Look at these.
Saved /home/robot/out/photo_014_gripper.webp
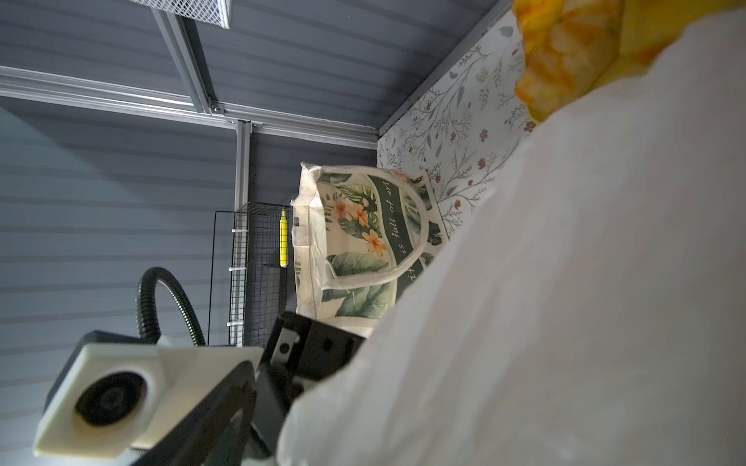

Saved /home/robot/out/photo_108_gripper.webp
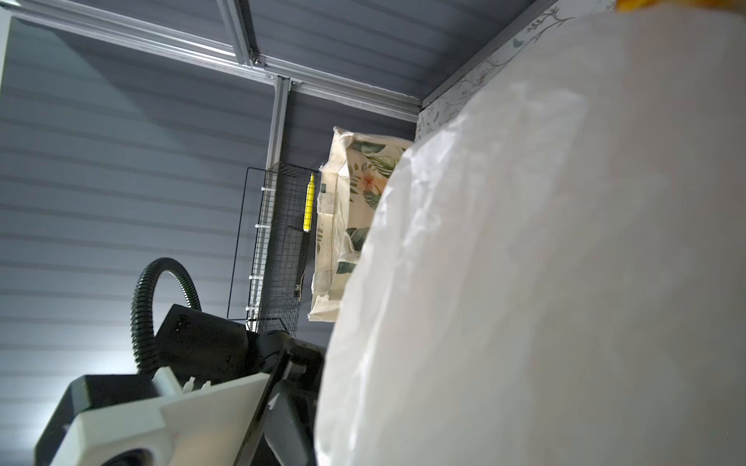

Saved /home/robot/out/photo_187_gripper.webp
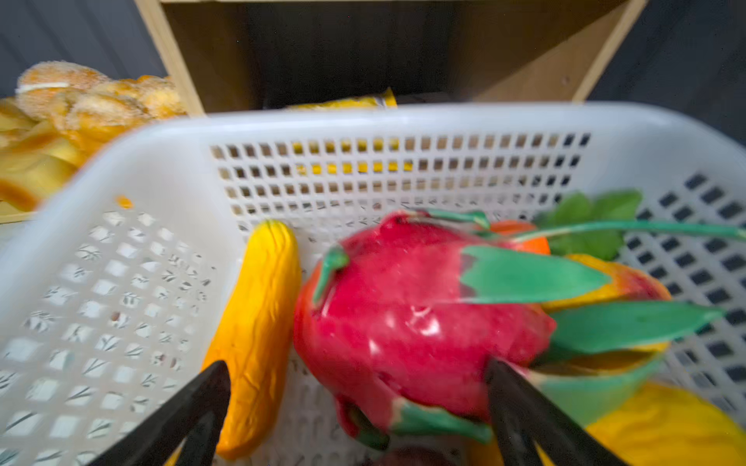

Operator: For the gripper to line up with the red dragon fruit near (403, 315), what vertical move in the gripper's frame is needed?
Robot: up: 1.4 cm
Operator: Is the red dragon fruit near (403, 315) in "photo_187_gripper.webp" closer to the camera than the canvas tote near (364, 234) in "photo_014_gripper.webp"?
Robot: yes
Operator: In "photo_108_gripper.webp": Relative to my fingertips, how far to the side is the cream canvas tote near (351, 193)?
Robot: left: 0.7 cm
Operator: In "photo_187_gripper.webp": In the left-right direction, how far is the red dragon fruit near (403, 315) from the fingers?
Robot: right: 1.8 cm
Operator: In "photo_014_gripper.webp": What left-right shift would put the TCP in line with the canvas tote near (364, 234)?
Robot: right: 0.9 cm
